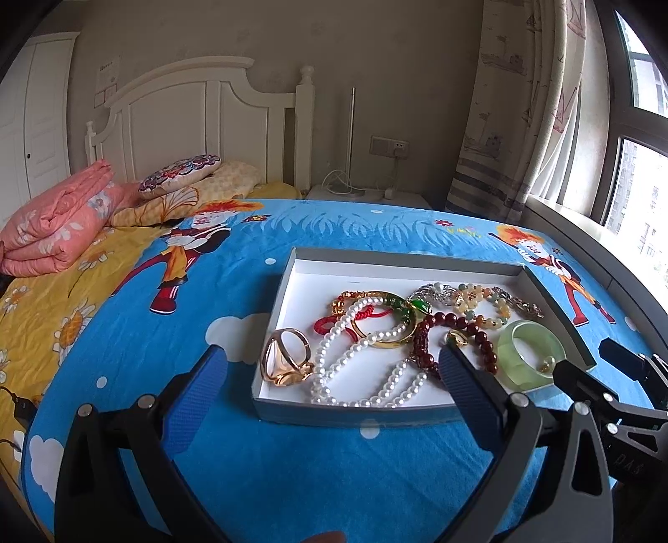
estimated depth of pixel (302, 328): 20.9 cm.
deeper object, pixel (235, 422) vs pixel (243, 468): Pixel (235, 422).
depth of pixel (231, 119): 96.4 cm.
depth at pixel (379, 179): 112.1 cm.
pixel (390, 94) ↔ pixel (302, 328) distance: 111.6 cm.
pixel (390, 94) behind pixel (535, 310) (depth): 68.6 cm.
